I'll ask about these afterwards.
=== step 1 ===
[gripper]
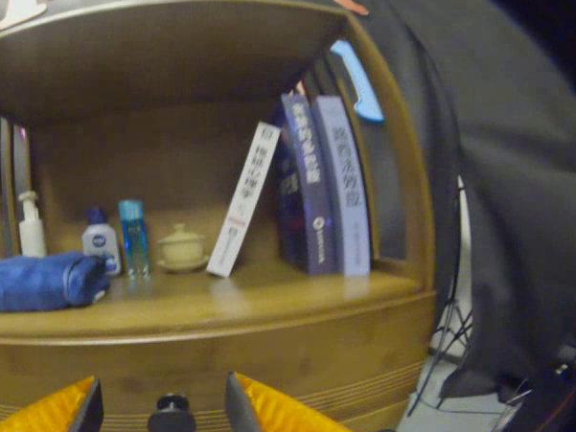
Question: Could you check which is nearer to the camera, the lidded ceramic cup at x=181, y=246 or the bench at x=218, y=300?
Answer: The bench.

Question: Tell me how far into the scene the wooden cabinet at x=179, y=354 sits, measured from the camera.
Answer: About 208 mm.

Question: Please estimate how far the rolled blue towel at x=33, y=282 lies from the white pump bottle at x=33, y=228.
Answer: About 224 mm.

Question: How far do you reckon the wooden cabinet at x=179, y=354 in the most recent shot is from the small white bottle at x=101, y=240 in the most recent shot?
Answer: About 332 mm.

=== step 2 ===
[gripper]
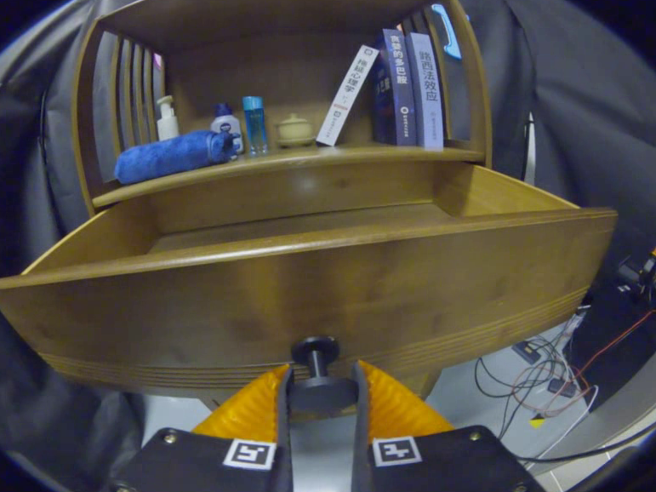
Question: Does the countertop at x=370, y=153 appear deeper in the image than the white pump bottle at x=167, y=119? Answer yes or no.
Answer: No.

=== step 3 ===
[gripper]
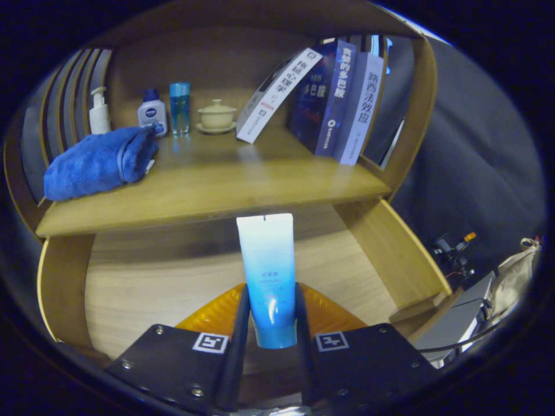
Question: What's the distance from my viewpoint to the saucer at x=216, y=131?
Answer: About 331 mm.

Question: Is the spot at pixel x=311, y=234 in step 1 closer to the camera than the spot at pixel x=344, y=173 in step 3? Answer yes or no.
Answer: No.

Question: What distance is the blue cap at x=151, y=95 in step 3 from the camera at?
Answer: About 246 mm.

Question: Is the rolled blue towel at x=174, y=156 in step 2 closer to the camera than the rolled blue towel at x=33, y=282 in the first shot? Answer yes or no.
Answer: No.

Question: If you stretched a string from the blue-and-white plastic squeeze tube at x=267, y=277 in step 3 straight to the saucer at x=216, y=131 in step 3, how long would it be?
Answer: About 331 mm.

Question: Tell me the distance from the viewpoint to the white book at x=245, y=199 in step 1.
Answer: About 422 mm.

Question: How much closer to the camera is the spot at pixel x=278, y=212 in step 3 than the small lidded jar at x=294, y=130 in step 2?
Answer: 290 mm.

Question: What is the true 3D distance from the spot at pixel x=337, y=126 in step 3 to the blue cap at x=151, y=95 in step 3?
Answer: About 369 mm.

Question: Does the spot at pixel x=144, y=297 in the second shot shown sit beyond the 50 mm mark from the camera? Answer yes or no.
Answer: Yes.

